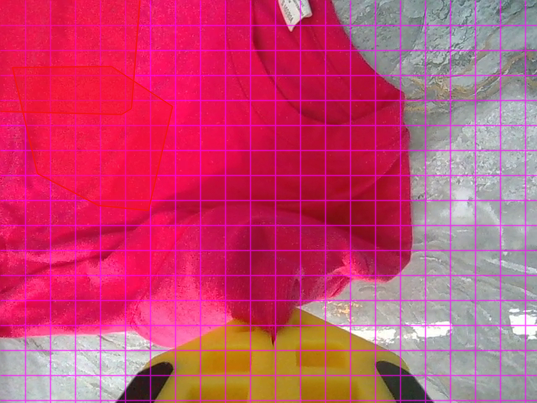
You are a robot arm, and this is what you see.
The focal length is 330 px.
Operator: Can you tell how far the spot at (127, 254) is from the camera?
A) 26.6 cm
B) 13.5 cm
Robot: A) 26.6 cm
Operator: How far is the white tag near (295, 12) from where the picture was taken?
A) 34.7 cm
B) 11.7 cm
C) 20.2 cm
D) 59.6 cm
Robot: C) 20.2 cm
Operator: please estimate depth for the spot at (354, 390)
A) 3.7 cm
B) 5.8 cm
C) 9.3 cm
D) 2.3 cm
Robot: B) 5.8 cm
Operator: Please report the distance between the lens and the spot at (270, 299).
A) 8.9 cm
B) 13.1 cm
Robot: A) 8.9 cm
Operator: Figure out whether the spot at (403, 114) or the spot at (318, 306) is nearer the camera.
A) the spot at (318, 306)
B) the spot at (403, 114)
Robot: B) the spot at (403, 114)
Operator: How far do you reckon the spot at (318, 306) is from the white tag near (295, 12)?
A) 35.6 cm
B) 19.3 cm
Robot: B) 19.3 cm
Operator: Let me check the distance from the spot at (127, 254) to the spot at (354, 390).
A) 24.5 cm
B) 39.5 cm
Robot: A) 24.5 cm
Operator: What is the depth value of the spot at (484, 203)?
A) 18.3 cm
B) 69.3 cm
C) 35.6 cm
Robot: A) 18.3 cm
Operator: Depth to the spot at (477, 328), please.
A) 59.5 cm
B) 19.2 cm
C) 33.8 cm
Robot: B) 19.2 cm
